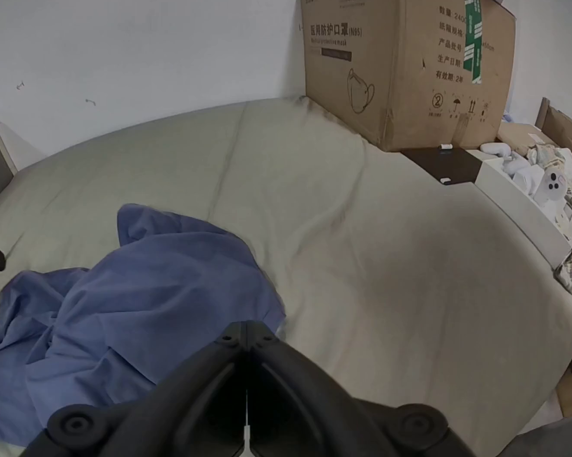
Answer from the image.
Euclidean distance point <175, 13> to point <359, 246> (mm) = 996
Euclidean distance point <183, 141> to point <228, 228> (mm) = 423
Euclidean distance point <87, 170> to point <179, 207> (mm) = 438
